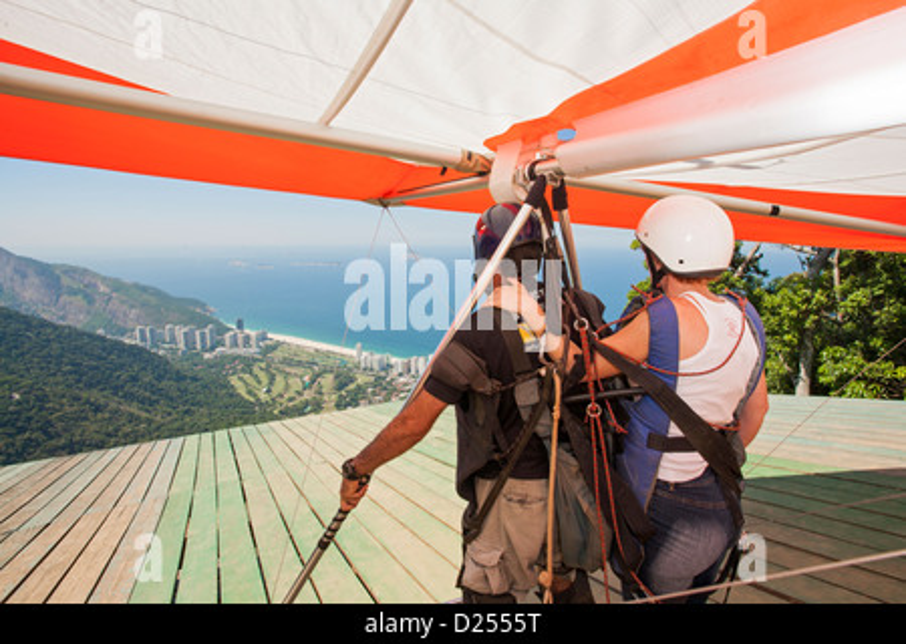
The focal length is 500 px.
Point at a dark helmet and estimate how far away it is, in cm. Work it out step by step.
Position in the image: (500, 228)
Edges: (476, 228), (542, 242)
Apparent size = √((542 - 476)² + (242 - 228)²) = 67 px
Actual size ≈ 20.2 cm
Depth = focal length × actual size / apparent size = 500 × 20.2 / 67 = 150.7 cm
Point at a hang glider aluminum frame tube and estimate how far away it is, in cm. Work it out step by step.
Position in the image: (484, 278)
Edges: (405, 407), (544, 178)
Apparent size = √((544 - 405)² + (407 - 178)²) = 268 px
Actual size ≈ 71.4 cm
Depth = focal length × actual size / apparent size = 500 × 71.4 / 268 = 133.2 cm
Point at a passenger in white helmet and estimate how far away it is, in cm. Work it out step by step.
Position in the image: (695, 373)
Edges: (679, 196), (695, 598)
Apparent size = √((695 - 679)² + (598 - 196)²) = 402 px
Actual size ≈ 113.4 cm
Depth = focal length × actual size / apparent size = 500 × 113.4 / 402 = 141.0 cm
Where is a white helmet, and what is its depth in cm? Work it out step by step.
Position in the image: (687, 236)
Edges: (643, 216), (731, 256)
Apparent size = √((731 - 643)² + (256 - 216)²) = 97 px
Actual size ≈ 28.4 cm
Depth = focal length × actual size / apparent size = 500 × 28.4 / 97 = 146.4 cm
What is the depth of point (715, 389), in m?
1.352
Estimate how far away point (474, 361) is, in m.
1.304
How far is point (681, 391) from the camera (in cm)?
135.7
